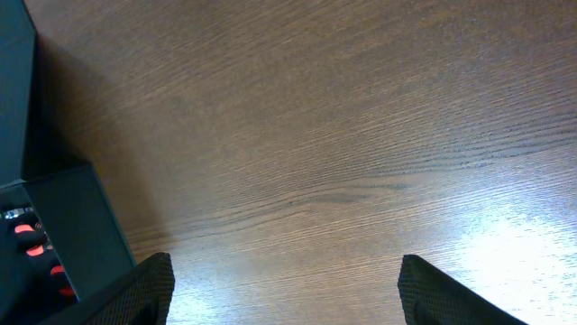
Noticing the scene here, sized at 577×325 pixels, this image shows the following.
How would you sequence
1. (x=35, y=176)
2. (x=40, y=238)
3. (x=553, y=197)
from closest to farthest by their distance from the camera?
1. (x=553, y=197)
2. (x=35, y=176)
3. (x=40, y=238)

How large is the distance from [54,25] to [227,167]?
0.26 meters

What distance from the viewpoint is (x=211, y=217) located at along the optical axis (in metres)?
0.35

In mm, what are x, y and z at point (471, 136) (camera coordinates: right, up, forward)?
(167, 22, 261)

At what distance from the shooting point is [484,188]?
269 mm

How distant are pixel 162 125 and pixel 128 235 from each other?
166 mm

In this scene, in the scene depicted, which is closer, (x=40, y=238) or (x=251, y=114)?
(x=251, y=114)

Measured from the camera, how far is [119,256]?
374 millimetres

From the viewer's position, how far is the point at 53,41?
342 millimetres

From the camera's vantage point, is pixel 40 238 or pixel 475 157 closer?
pixel 475 157

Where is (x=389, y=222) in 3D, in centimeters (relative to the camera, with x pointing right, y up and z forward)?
(10.6, -6.2, 29.9)

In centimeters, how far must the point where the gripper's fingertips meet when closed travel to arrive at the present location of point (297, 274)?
26.5

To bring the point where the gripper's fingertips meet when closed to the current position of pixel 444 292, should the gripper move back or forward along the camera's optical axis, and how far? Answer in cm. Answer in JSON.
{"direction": "back", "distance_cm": 2.5}

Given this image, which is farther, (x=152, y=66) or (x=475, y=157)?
(x=152, y=66)

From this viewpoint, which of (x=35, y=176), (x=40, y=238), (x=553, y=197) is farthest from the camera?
(x=40, y=238)

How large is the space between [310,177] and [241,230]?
0.354ft

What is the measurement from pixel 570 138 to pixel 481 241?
11.5 centimetres

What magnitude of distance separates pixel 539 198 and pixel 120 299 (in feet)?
1.08

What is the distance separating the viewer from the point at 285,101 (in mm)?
293

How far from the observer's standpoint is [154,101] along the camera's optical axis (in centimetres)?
32.9

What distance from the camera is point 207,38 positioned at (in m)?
0.30

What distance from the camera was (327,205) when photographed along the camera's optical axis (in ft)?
1.02

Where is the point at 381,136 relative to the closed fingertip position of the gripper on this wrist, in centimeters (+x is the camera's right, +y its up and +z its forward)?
(9.2, 5.8, 18.5)

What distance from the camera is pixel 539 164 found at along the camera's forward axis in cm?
25.3

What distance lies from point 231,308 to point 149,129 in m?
0.25

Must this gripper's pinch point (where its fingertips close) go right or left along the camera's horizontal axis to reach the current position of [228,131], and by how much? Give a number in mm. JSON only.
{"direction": "left", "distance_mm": 62}

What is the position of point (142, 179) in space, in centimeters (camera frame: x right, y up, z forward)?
(-17.7, -2.2, 36.0)
